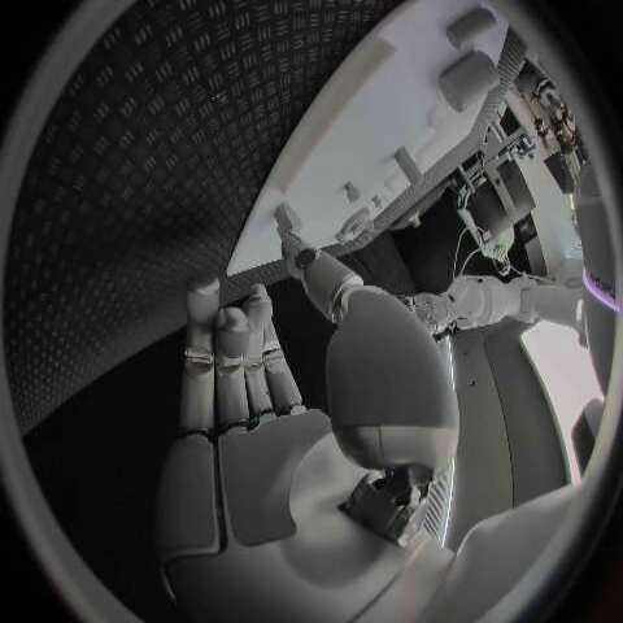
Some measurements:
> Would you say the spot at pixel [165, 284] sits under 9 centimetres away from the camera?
No
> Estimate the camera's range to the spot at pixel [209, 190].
8.9 centimetres
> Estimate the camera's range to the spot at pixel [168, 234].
9.0 centimetres
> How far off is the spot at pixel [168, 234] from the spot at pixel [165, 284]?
5.4 centimetres
